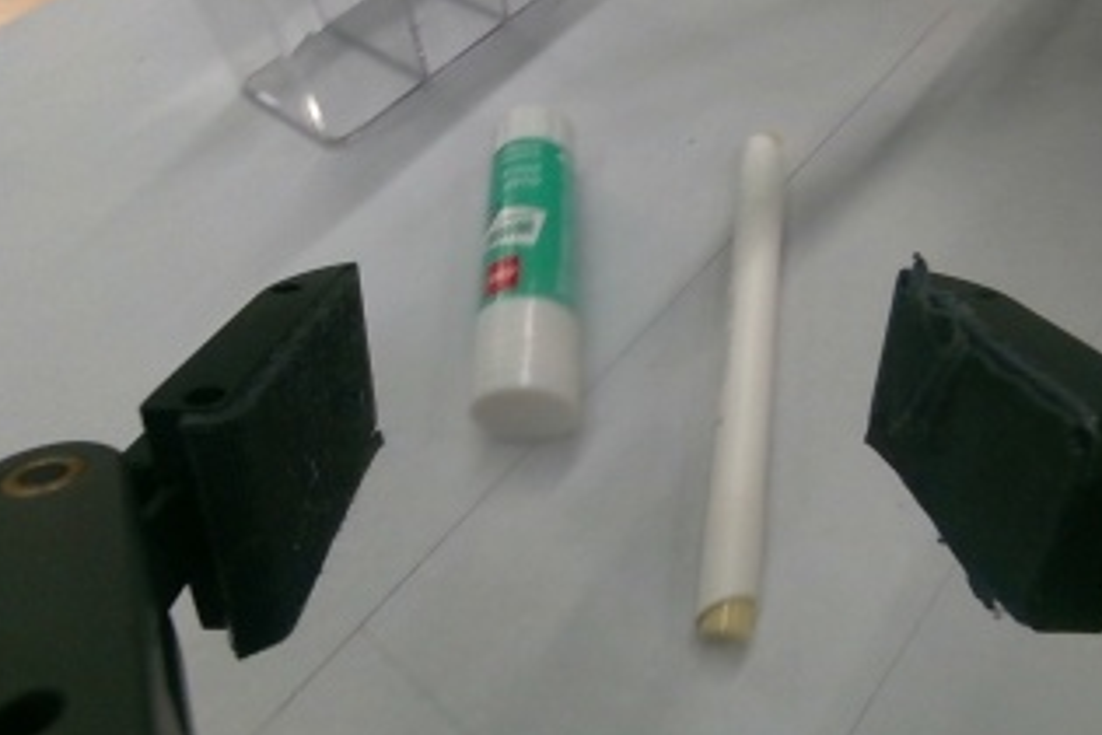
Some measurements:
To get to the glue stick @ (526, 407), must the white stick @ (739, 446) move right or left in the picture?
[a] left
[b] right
a
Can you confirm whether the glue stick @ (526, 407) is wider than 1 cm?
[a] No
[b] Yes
b
